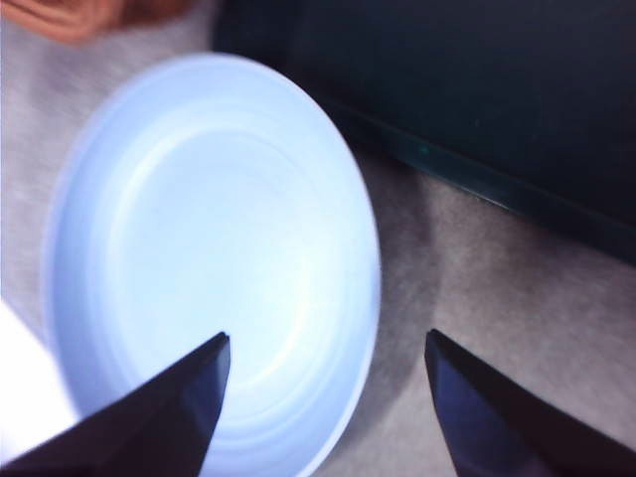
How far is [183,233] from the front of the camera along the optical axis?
0.765 feet

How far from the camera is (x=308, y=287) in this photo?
19.5 cm

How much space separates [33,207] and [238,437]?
216 mm

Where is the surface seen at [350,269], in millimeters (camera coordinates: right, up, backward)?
(10, -13, -183)

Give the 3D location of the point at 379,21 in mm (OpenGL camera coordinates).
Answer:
(22, 87, -182)

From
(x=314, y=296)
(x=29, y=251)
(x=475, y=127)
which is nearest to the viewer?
(x=475, y=127)

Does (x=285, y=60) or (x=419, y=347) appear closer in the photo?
(x=419, y=347)

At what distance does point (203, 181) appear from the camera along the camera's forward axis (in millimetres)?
227

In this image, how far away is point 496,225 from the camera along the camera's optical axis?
0.520ft

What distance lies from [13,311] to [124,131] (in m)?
0.173

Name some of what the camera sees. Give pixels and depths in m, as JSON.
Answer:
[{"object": "plate", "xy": [200, 258], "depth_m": 0.227}]

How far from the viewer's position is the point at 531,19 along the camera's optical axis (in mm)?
154

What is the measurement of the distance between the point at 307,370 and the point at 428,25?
0.147m

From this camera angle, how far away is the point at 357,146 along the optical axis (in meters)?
0.187

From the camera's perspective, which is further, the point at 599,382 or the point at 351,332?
the point at 351,332

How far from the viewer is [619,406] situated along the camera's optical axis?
0.455 feet

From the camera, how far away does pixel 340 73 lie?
0.189 metres

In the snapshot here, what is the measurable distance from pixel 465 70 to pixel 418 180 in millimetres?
43
